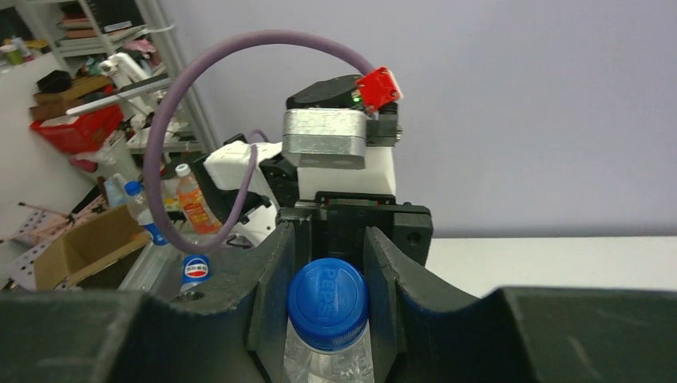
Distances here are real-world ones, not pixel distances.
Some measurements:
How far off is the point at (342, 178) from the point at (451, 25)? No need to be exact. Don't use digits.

four hundred forty-nine millimetres

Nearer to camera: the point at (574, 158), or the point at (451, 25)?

the point at (451, 25)

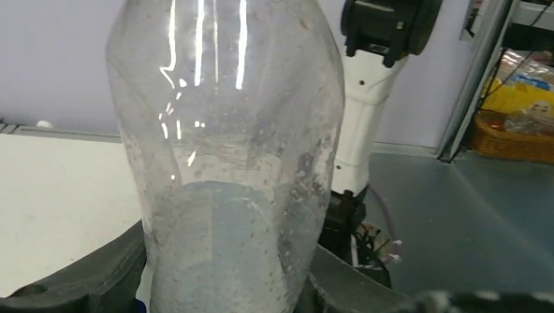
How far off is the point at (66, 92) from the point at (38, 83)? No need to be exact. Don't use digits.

sixty-six millimetres

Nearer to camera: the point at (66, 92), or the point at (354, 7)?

the point at (354, 7)

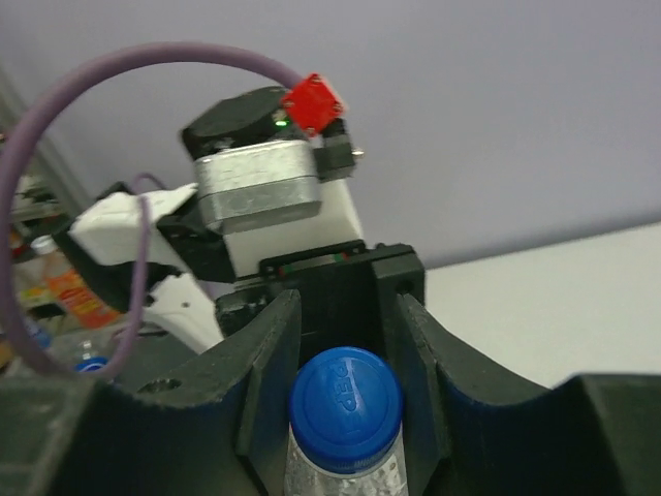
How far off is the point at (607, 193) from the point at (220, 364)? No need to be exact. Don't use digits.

eight hundred seventy-three millimetres

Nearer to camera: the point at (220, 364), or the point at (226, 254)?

the point at (220, 364)

